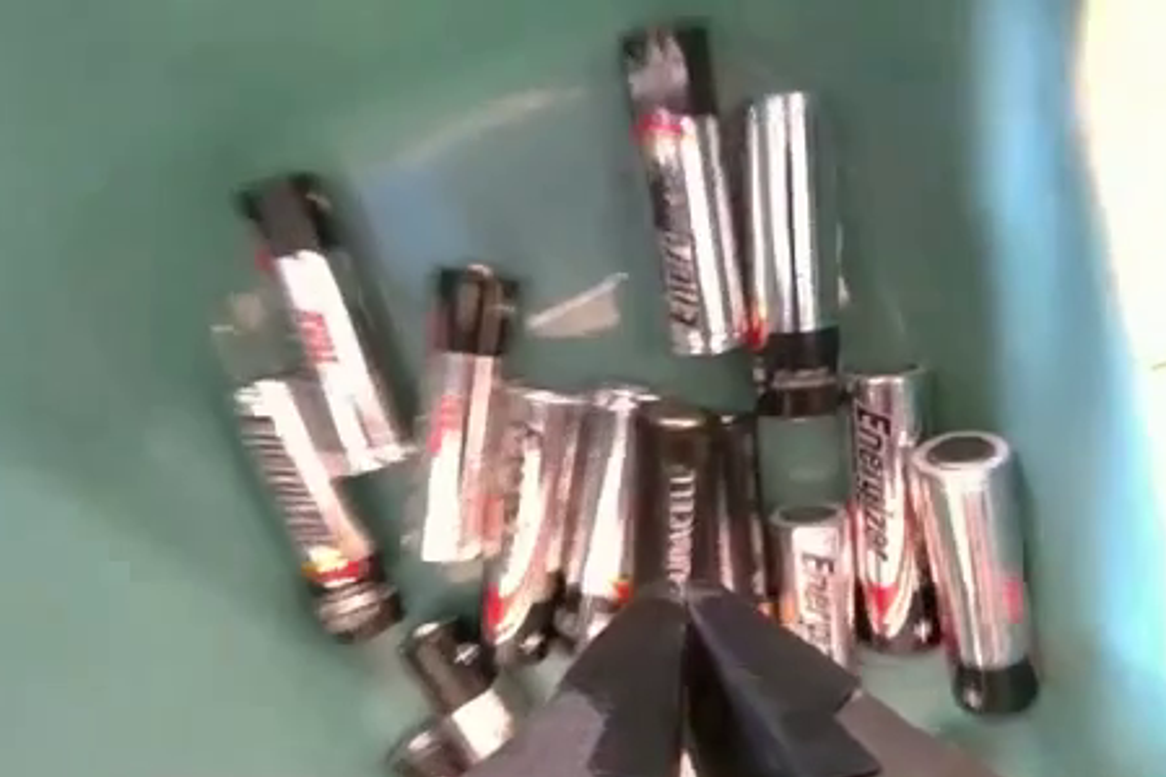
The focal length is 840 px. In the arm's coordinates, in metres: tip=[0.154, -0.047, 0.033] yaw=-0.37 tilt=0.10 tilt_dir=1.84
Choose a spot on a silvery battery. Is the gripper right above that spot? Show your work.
Silvery battery: at (806, 528)
Going straight down, the gripper lands at: (686, 541)
Offset right in the picture ≈ 0.020 m
Offset up in the picture ≈ 0.002 m
Picture right, in the arm's axes = (cos(yaw), sin(yaw)) = (cos(-0.37), sin(-0.37)) = (0.932, -0.362)
Picture up, in the arm's axes = (-sin(yaw), cos(yaw)) = (0.362, 0.932)
Move = offset right × picture right + offset up × picture up = 0.020 × (0.932, -0.362) + 0.002 × (0.362, 0.932) = (0.019, -0.005) m
Target = tip + move = (0.154, -0.047) + (0.019, -0.005) = (0.173, -0.052) m
Distance to move = √(0.019² + (-0.005)²) = 0.01965 m
Lined up (within 0.02 m)? 0.01965 < 0.02, so yes
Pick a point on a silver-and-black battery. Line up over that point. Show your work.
Silver-and-black battery: at (663, 53)
Going straight down, the gripper lands at: (686, 541)
Offset right in the picture ≈ -0.005 m
Offset up in the picture ≈ 0.075 m
Picture right, in the arm's axes = (cos(yaw), sin(yaw)) = (cos(-0.37), sin(-0.37)) = (0.932, -0.362)
Picture up, in the arm's axes = (-sin(yaw), cos(yaw)) = (0.362, 0.932)
Move = offset right × picture right + offset up × picture up = -0.005 × (0.932, -0.362) + 0.075 × (0.362, 0.932) = (0.022, 0.072) m
Target = tip + move = (0.154, -0.047) + (0.022, 0.072) = (0.176, 0.025) m
Distance to move = √(0.022² + 0.072²) = 0.075 m
Lined up to begin with (within 0.02 m)? 0.075 ≥ 0.02, so no
